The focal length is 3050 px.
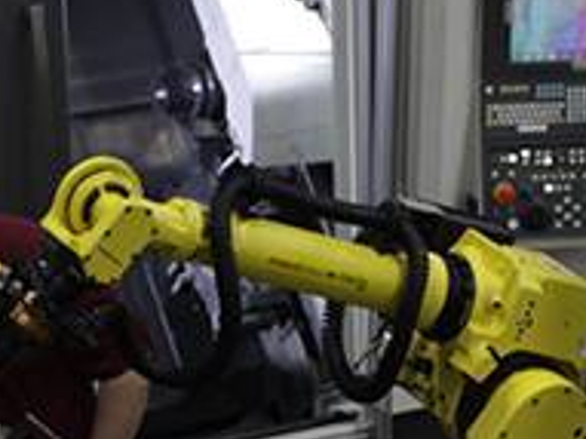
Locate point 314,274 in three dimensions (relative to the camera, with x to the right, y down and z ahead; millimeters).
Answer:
(37, 95, 5257)

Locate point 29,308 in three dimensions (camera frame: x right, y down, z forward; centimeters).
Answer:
(-45, 15, 519)

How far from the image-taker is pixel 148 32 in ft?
24.4

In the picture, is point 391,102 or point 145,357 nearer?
point 145,357

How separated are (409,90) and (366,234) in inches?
45.4

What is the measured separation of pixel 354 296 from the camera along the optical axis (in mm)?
5328

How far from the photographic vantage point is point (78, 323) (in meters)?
5.24

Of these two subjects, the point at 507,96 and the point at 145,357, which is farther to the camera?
the point at 507,96

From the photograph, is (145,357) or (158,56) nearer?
(145,357)

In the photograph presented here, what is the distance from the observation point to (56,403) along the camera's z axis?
18.3 feet

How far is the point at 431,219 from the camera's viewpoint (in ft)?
18.1

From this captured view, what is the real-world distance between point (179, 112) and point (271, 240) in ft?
6.01

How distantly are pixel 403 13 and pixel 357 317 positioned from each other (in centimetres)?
70

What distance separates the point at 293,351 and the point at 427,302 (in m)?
1.45

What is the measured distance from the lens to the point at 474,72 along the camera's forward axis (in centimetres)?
661

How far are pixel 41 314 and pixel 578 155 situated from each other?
1.85m

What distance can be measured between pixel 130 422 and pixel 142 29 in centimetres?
206

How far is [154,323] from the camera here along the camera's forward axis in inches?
273

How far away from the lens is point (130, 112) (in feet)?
24.1

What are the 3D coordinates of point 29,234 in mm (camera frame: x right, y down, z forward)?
(-482, 28, 5561)

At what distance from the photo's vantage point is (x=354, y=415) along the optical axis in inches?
269
